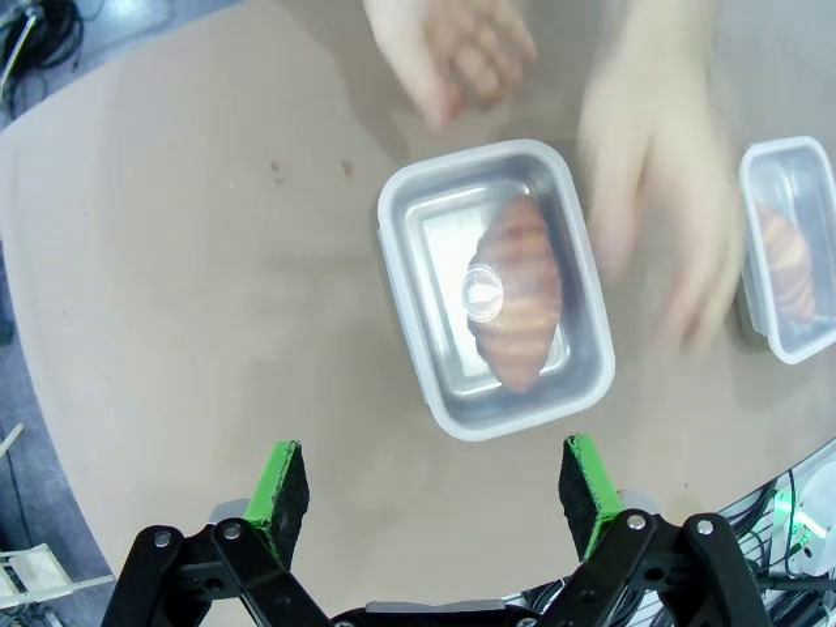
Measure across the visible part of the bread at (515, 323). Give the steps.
True size ≈ 14.3 cm
Edge pixels: (514, 391), (518, 199)
Size in the image = √((518 − 514)² + (391 − 199)²) = 192 px
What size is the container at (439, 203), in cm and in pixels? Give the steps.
True size ≈ 20.0 cm
Edge pixels: (462, 151), (530, 426)
Size in the image = √((530 − 462)² + (426 − 151)²) = 283 px
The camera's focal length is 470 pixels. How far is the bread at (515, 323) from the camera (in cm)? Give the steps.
Depth = focal length × true size ÷ size in the image = 470 × 14.3 ÷ 192 = 35.0 cm
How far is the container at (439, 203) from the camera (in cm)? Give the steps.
Depth = focal length × true size ÷ size in the image = 470 × 20.0 ÷ 283 = 33.2 cm
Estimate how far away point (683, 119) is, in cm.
20.0
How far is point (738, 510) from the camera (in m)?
0.532
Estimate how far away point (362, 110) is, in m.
0.347
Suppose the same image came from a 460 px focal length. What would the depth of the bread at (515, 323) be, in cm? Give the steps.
Depth = focal length × true size ÷ size in the image = 460 × 14.3 ÷ 192 = 34.3 cm
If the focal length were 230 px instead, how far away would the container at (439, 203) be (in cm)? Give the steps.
Depth = focal length × true size ÷ size in the image = 230 × 20.0 ÷ 283 = 16.3 cm
